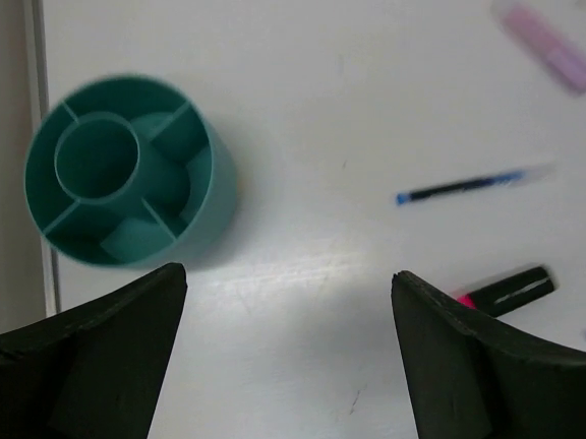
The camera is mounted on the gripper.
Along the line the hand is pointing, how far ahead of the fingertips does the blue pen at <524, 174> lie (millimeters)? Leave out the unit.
185
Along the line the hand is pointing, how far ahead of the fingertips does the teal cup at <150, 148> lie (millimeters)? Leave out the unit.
141
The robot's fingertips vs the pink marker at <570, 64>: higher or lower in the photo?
lower
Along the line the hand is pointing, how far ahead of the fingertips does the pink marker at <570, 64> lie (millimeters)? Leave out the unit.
263
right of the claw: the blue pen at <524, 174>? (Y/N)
Y
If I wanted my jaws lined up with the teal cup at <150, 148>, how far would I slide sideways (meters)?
left by 0.103
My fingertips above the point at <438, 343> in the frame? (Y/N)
Y
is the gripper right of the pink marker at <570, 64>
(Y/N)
N
